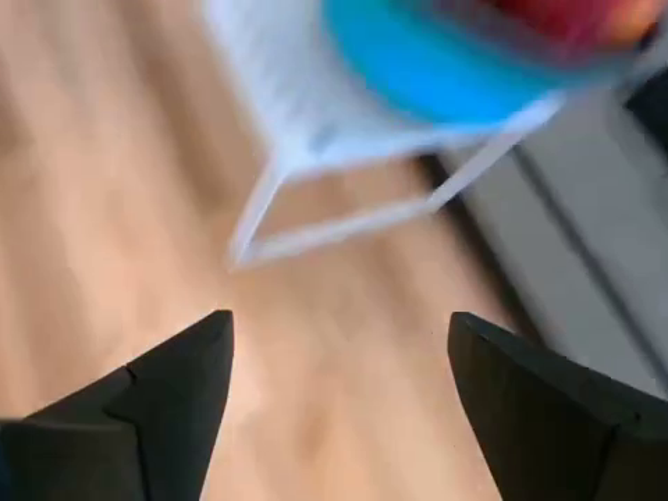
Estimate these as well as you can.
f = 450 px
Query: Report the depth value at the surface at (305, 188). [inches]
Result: Close to 15.2 inches.
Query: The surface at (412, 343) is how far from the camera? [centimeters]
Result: 36.4 centimeters or so.
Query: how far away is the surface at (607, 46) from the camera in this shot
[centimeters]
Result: Maybe 21.1 centimeters.
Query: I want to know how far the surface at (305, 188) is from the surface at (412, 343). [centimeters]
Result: Approximately 15.4 centimeters.
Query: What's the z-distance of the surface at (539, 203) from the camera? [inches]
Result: The surface at (539, 203) sits about 73.7 inches away.
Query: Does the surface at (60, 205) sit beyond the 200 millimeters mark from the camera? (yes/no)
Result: Yes
